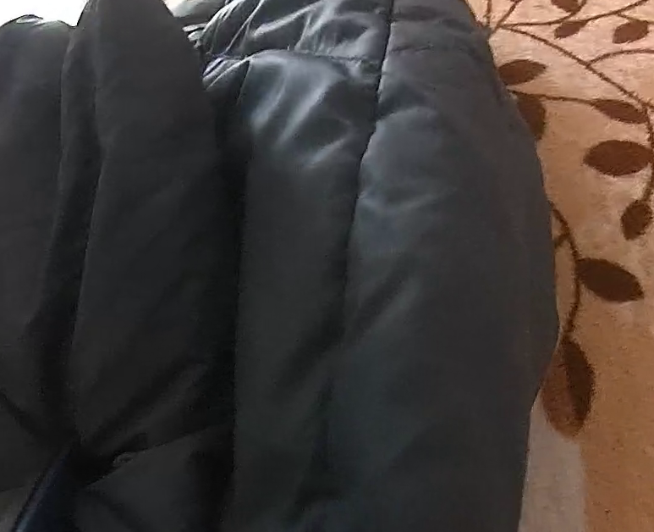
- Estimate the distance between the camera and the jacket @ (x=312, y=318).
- The camera is 8.0 centimeters from the jacket @ (x=312, y=318).
